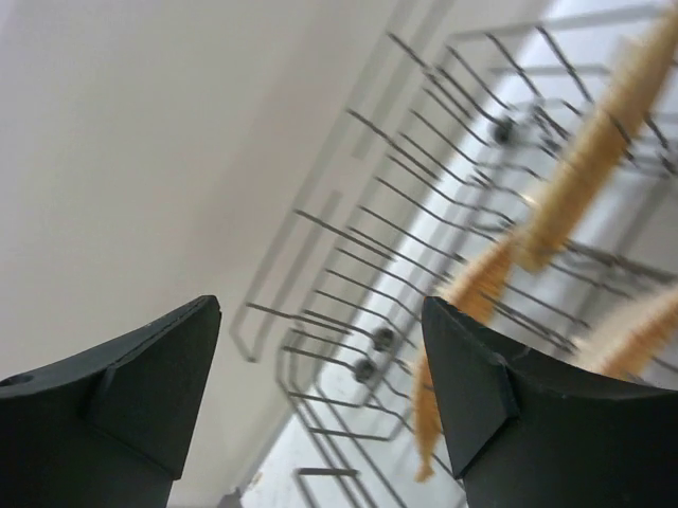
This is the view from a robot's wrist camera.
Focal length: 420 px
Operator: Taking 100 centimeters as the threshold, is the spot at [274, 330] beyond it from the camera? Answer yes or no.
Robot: no
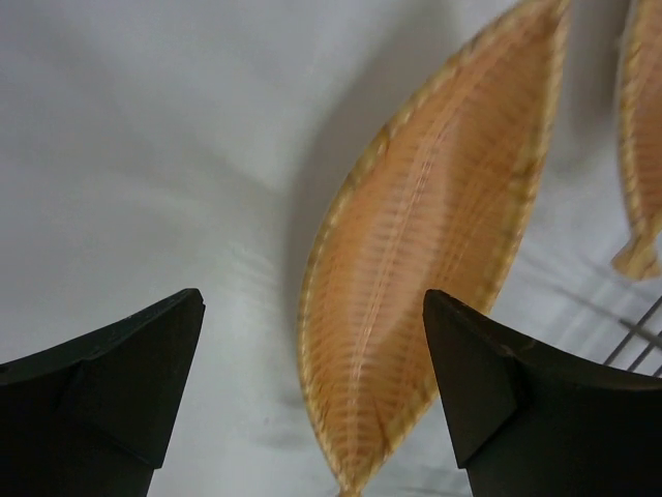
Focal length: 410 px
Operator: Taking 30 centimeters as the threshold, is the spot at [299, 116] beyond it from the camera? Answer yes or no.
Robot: no
